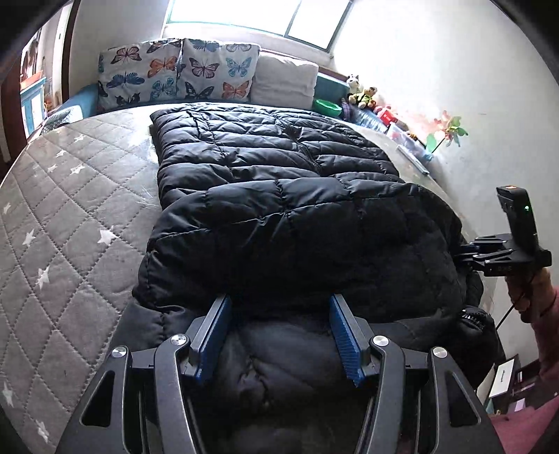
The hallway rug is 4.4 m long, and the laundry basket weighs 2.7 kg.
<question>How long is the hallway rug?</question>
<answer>The hallway rug is 4.4 m long.</answer>
<question>From where this photo was taken, how far away is the spot at (336, 110)?</question>
<answer>1.788 m</answer>
<question>how far away is the black coat at (279, 195) from the spot at (247, 73)</question>
<answer>1.818 m</answer>
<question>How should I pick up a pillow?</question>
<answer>Grip it gently by an edge or corner and lift, since it's soft and will bend.</answer>
<question>How much farther into the scene does the black coat at (279, 195) lie than the spot at (152, 342)?</question>
<answer>0.046 m</answer>
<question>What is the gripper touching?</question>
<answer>Black padded fabric</answer>
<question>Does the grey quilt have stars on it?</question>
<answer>Yes, white stars</answer>
